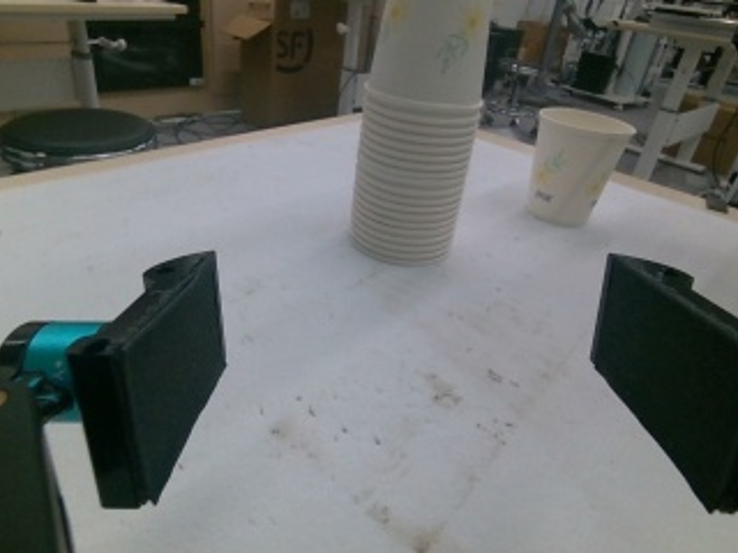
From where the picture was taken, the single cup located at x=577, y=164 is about 38.3cm away.
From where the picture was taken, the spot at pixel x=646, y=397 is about 9.0cm away.
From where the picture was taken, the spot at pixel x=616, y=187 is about 52.4cm away.
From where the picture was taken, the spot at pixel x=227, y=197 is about 38.4cm away.
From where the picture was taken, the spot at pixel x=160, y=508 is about 16.6cm away.
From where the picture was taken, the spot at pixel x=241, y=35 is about 236.0cm away.
